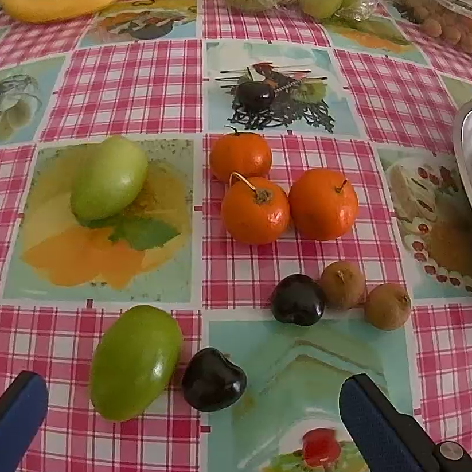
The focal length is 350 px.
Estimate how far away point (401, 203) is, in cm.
20.1
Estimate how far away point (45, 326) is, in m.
0.181
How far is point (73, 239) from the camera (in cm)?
20.1
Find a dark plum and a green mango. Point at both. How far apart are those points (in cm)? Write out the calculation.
Dark plum: pixel (214, 379), depth ≈ 14.8 cm
Green mango: pixel (136, 369), depth ≈ 14.1 cm
Difference in the image plane ≈ 3.3 cm
Depth difference = 14.8 - 14.1 = 0.7 cm
Distance = sqrt(difference in the image plane^2 + depth difference^2) = sqrt(3.3^2 + 0.7^2) = 3.4 cm
